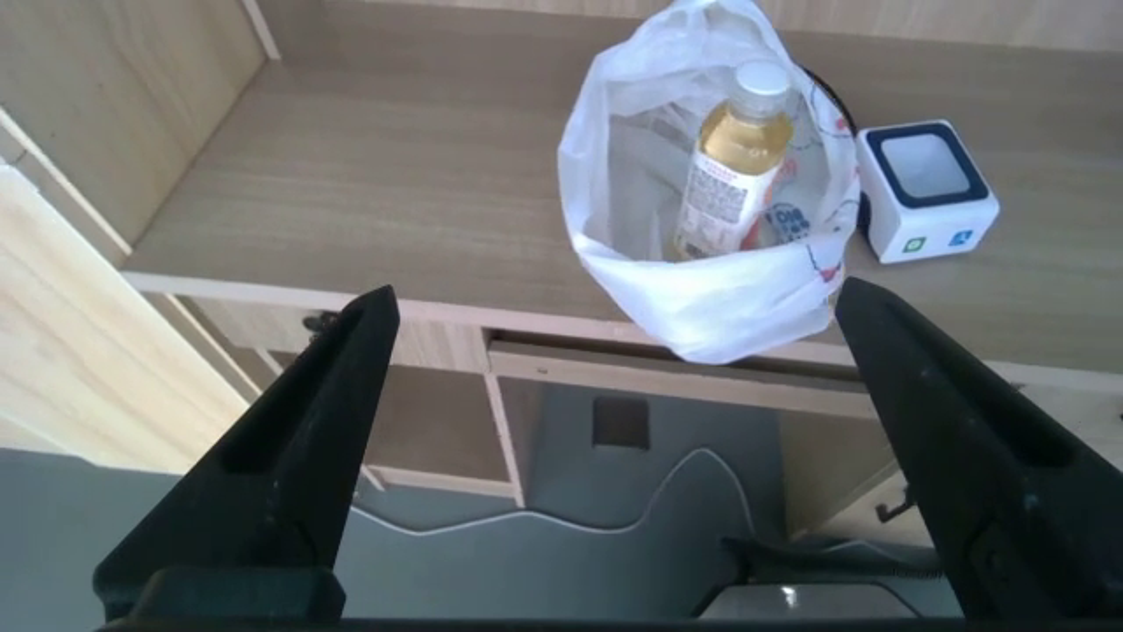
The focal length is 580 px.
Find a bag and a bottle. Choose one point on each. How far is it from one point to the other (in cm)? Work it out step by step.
Bag: at (727, 306), depth ≈ 40.6 cm
Bottle: at (746, 129), depth ≈ 39.6 cm
Difference in the image plane ≈ 12.1 cm
Depth difference = 40.6 - 39.6 = 1.0 cm
Total distance = sqrt(difference in the image plane^2 + depth difference^2) = sqrt(12.1^2 + 1.0^2) = 12.1 cm
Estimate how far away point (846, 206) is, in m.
0.470
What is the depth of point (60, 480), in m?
1.131
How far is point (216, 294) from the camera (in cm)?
51.4
